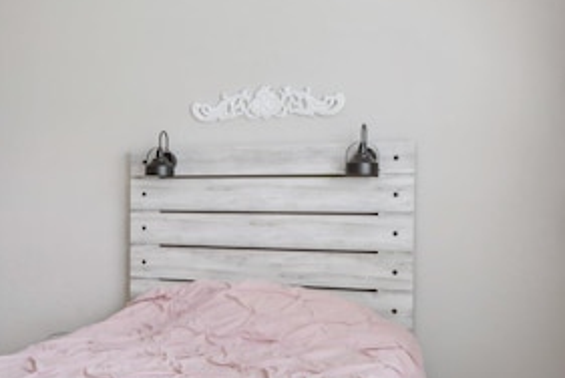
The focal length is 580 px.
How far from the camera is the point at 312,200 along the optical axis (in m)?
3.06

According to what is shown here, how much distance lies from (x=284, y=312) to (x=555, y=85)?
1.65 meters

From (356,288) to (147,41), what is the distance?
1.86 metres

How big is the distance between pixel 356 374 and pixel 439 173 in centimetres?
126

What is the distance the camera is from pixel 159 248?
3.29 metres

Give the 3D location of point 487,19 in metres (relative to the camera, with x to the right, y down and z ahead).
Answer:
(0.99, -0.82, 2.89)

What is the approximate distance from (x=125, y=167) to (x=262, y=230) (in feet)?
3.10

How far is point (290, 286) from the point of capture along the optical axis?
3.01 metres

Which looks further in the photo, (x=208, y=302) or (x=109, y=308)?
(x=109, y=308)

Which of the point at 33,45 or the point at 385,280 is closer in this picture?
the point at 385,280

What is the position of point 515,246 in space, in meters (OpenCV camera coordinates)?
(1.10, 0.27, 2.84)

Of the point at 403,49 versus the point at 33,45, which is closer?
the point at 403,49

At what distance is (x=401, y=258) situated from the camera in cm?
294

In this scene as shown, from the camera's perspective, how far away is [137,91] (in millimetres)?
3409

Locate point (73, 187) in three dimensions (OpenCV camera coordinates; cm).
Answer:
(-130, -1, 352)

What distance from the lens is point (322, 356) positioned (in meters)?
2.27

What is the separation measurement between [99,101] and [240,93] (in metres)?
0.92

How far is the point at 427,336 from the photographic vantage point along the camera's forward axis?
294cm

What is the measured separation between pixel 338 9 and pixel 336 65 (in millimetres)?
296

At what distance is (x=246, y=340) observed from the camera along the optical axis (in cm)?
253

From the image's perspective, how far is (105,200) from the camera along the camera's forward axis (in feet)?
11.3
